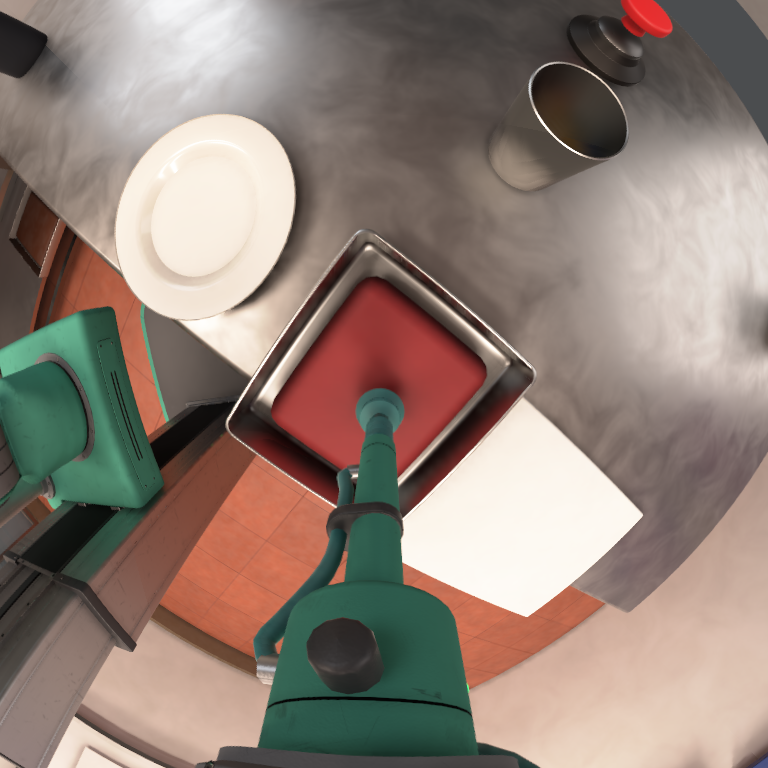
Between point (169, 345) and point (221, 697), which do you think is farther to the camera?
point (221, 697)

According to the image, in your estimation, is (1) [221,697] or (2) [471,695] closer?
(1) [221,697]

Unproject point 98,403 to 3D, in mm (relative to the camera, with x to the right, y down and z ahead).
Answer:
(-381, 26, 347)

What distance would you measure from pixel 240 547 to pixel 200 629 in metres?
1.079

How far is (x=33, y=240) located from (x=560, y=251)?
171.1cm

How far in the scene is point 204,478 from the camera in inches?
22.24

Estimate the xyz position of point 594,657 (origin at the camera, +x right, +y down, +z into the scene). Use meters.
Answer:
(1.294, 1.681, 1.347)

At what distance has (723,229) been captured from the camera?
0.226m

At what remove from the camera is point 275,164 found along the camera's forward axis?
8.46 inches

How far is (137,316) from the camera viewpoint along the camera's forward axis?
1.096 m

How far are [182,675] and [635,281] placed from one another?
2653mm

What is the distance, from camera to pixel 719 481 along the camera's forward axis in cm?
32.0

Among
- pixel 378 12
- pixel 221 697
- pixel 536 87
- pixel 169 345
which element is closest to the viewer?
pixel 536 87

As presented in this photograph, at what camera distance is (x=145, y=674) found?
1157mm

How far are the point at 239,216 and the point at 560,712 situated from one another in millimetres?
2639

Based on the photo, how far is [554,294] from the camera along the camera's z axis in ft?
0.846

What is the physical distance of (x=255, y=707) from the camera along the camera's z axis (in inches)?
56.00

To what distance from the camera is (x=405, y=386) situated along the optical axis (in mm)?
243

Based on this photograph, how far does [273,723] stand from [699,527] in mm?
624

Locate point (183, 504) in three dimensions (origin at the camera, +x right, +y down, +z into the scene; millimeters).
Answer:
(-336, 202, 483)

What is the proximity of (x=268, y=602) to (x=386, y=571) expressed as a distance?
1.927m

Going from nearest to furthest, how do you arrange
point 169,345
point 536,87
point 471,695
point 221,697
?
point 536,87 → point 169,345 → point 221,697 → point 471,695

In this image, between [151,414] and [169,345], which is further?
[151,414]
